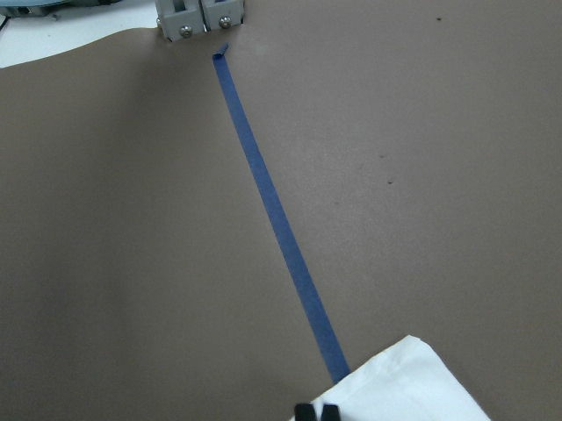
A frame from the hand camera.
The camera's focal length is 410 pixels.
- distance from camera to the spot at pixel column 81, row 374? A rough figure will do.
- 0.20 m
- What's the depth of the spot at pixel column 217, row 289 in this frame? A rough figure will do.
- 0.22 m
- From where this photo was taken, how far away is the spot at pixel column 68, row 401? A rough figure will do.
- 0.20 m
